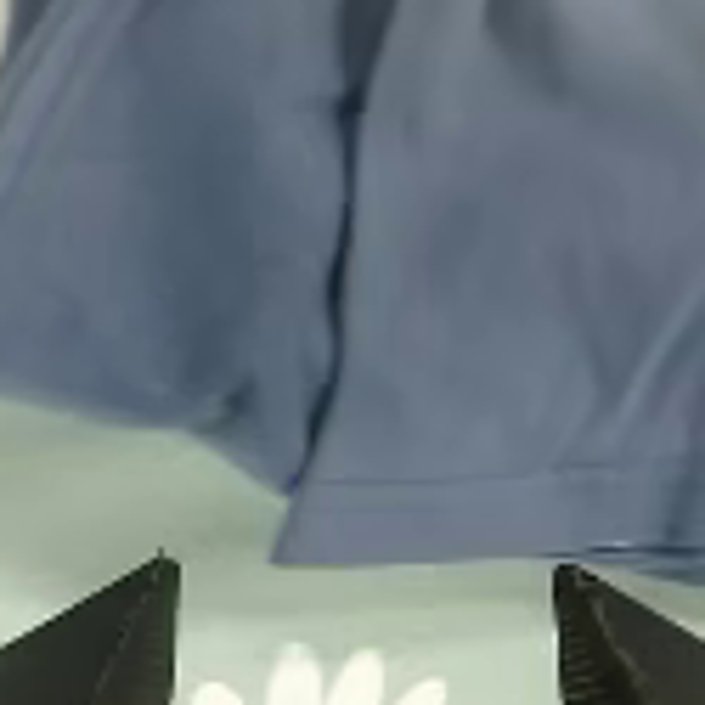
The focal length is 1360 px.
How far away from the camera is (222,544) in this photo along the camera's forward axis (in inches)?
12.08

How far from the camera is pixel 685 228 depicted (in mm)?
362

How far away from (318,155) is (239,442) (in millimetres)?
68

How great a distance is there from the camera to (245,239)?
0.988ft

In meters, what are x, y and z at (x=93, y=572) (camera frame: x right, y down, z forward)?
(-0.056, 0.048, 0.293)

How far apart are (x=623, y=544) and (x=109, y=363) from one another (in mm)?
152

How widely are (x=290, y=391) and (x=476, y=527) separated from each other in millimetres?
64

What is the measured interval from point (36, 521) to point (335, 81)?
4.67 inches

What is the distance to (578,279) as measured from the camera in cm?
34.9

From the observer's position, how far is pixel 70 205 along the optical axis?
0.28 m

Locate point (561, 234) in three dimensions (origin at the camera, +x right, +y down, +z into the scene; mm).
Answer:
(53, -30, 345)

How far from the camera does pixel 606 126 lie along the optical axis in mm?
350

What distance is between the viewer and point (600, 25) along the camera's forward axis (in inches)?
13.68

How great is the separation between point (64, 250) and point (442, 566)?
0.399ft

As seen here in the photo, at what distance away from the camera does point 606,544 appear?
0.36m

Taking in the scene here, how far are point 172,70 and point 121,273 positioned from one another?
4.5cm

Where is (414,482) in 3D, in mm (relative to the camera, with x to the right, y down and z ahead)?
(15, 32, 330)

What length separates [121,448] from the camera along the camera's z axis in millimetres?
295
